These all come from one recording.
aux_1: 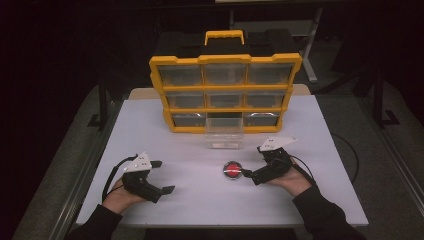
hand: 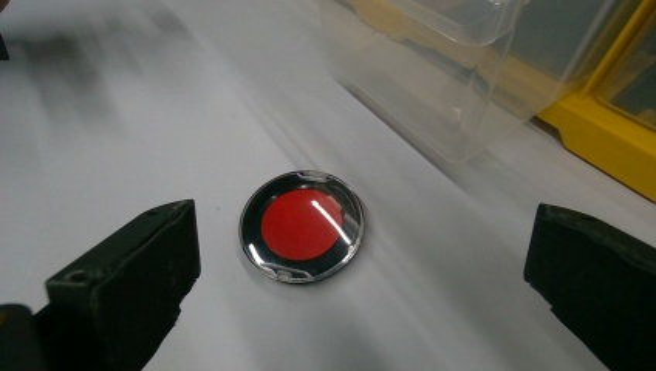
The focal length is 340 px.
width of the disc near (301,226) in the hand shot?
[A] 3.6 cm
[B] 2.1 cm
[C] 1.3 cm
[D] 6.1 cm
D
